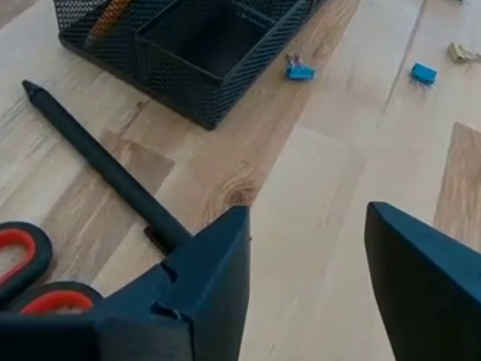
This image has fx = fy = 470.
the black pen at (100, 164) lateral offset from the gripper axis = Left by 89 millimeters.
remaining stroke from the fingertips to the black pen at (100, 164) = 104 millimeters.
